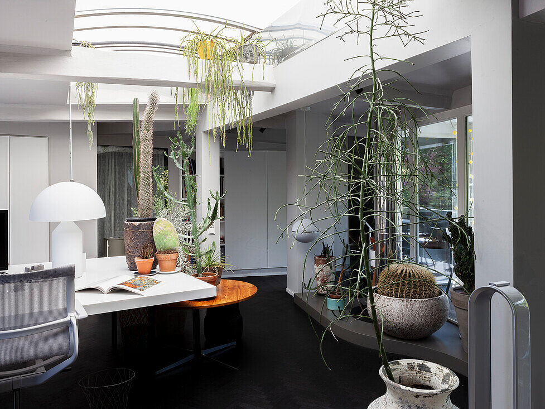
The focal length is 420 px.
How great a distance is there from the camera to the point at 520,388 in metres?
1.58

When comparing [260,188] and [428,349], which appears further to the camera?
[260,188]

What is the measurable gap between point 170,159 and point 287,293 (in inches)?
144

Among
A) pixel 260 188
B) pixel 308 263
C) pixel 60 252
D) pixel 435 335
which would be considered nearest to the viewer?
pixel 60 252

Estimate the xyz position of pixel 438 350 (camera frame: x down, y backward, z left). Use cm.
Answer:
(120, -344, -137)

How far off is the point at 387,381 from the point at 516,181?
1.03 m

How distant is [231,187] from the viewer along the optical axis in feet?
22.6

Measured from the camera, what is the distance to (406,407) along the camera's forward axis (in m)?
1.38

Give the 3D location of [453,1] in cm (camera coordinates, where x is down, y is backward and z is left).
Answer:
(-103, -211, -91)

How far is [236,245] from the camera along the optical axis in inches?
274

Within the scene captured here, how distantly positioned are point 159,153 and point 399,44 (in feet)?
20.7

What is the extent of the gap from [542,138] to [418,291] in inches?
78.2

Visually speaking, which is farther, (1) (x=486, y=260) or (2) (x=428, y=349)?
(2) (x=428, y=349)

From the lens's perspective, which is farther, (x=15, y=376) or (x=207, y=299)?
(x=207, y=299)

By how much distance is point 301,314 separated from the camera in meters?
4.94

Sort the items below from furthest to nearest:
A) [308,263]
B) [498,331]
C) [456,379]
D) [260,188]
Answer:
[260,188] → [308,263] → [498,331] → [456,379]

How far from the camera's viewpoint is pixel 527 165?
5.97 feet

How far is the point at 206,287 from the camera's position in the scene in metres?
2.81

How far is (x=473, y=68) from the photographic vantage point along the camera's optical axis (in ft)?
6.53

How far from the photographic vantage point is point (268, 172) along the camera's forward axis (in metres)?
7.10

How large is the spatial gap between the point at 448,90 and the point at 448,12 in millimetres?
2498

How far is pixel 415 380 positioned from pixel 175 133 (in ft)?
23.1

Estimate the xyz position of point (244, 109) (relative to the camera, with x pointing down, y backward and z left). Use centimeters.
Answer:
(-90, -399, 26)
